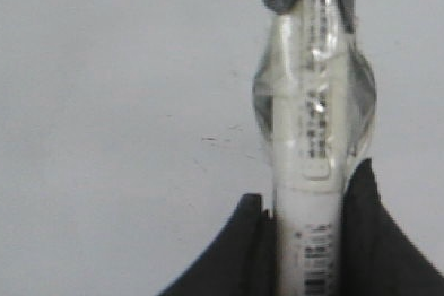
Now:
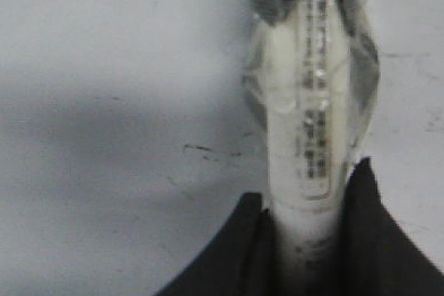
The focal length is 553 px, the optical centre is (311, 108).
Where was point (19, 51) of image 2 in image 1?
[125, 94]
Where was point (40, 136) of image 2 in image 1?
[129, 139]
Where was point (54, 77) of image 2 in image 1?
[140, 106]
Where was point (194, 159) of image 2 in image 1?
[206, 144]
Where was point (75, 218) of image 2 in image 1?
[143, 189]
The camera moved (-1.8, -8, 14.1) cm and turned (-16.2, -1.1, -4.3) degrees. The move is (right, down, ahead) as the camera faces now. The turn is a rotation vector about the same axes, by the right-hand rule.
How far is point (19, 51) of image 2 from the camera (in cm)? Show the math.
Same point in image 1: (125, 94)
Lens distortion: small
Without the rotation = (125, 94) rotated by (16.2, 1.1, 4.3) degrees = (135, -82)
Disparity in y = -82 - 51 = -133 px
Pixels from centre = -82 - 108 = -190 px
Depth = (focal length · move down - pixels from centre · move ahead) / disparity = (553 · (-8) - (-190) · 14.1) / (-133) = (-4424 - (-2679)) / (-133) = -1745 / (-133) = 13.1 cm
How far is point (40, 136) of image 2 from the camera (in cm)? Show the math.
Same point in image 1: (129, 139)
Lens distortion: small
Without the rotation = (129, 139) rotated by (16.2, 1.1, 4.3) degrees = (140, -33)
Disparity in y = -33 - 136 = -169 px
Pixels from centre = -33 - 108 = -141 px
Depth = (focal length · move down - pixels from centre · move ahead) / disparity = (553 · (-8) - (-141) · 14.1) / (-169) = (-4424 - (-1988.1)) / (-169) = -2435.9 / (-169) = 14.4 cm
